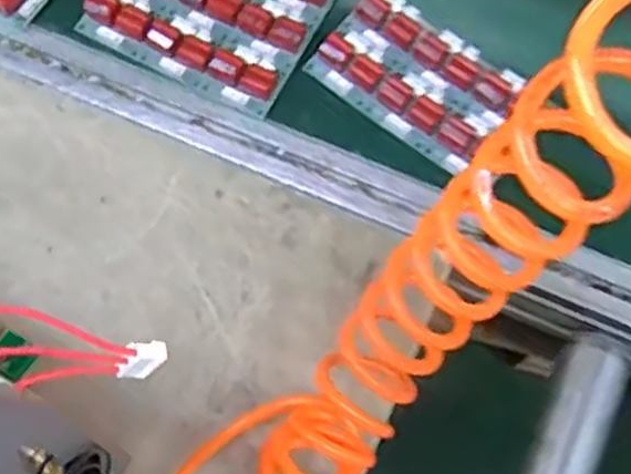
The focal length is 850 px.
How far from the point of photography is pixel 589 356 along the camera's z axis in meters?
0.632

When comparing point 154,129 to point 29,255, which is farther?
point 154,129

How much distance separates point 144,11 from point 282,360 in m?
0.286

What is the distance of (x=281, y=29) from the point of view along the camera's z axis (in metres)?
0.656

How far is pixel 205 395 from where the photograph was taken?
1.890ft

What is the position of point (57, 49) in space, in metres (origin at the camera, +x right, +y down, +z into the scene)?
(-0.206, -0.149, 0.669)

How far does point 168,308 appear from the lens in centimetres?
59.2

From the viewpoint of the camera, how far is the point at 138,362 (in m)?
0.341

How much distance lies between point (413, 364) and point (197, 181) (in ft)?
0.746

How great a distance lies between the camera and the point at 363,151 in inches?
25.62

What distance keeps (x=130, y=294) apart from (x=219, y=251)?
0.071 m

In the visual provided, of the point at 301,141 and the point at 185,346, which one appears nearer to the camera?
the point at 185,346

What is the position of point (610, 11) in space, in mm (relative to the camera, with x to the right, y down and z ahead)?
(91, -70, 287)

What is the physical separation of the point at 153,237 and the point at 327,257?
0.126 metres

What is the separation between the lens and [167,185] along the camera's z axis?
2.033 ft

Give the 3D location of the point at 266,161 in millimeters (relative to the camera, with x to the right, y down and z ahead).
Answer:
(-39, -56, 642)

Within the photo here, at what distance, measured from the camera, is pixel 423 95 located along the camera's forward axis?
25.70 inches

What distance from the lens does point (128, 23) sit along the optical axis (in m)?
0.648

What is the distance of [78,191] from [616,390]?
0.414m

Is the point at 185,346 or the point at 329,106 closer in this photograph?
the point at 185,346

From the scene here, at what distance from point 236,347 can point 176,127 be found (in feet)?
0.592
